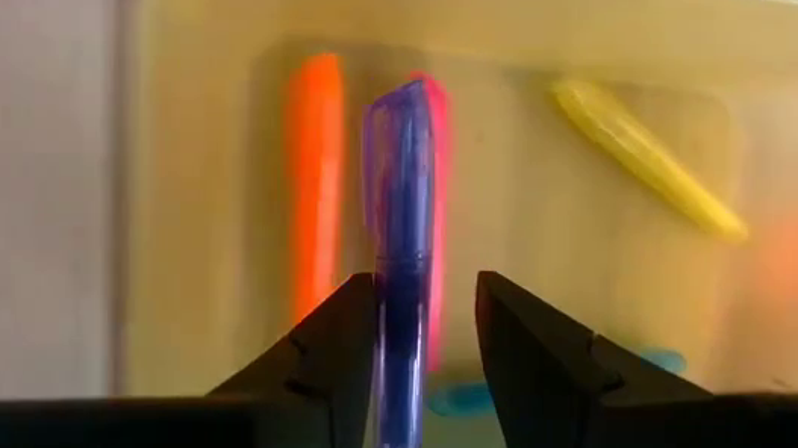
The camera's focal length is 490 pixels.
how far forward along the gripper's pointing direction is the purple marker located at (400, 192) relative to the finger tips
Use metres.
0.011
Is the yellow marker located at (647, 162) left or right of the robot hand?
right
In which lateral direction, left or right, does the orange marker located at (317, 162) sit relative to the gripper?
left
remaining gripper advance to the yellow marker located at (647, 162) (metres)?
0.056
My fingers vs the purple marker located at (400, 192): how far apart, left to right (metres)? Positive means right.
-0.005
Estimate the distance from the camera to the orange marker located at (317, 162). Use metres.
0.138
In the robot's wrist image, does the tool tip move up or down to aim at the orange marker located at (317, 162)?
up
